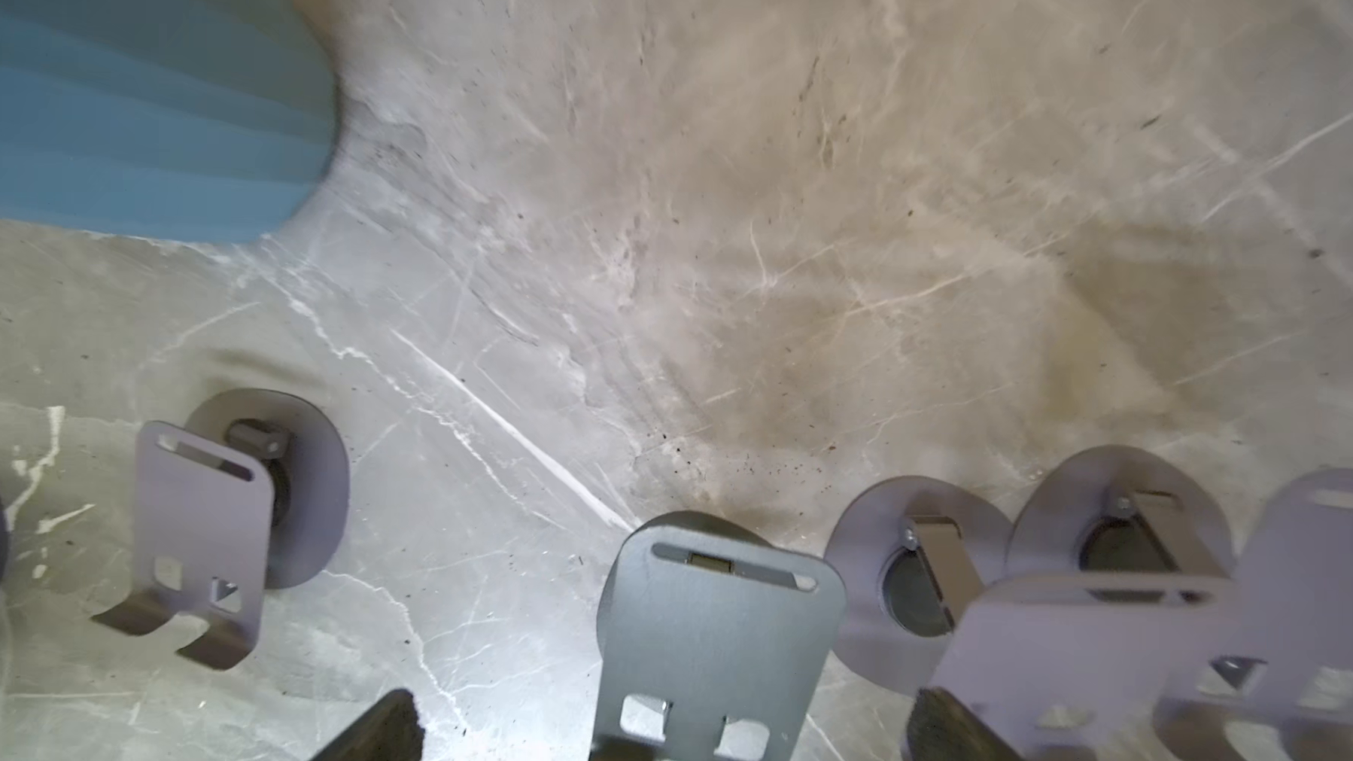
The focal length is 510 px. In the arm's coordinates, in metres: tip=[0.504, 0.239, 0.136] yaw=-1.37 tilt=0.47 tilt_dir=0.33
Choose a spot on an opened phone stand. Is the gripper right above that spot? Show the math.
Opened phone stand: at (716, 648)
Where the gripper would land: (669, 634)
Gap right in the image: about 0.013 m
Gap up in the image: about -0.004 m
Image right, in the arm's axes = (cos(yaw), sin(yaw)) = (cos(-1.37), sin(-1.37)) = (0.199, -0.980)
Image up, in the arm's axes = (-sin(yaw), cos(yaw)) = (0.980, 0.199)
Move = gap right * image right + gap up * image up = 0.013 * (0.199, -0.980) + (-0.004) * (0.980, 0.199) = (-0.001, -0.014) m
New position = tip + move = (0.504, 0.239) + (-0.001, -0.014) = (0.503, 0.225) m
Length of the move = sqrt((-0.001)^2 + (-0.014)^2) = 0.014 m
Lined up (within 0.02 m)? 0.014 < 0.02, so yes
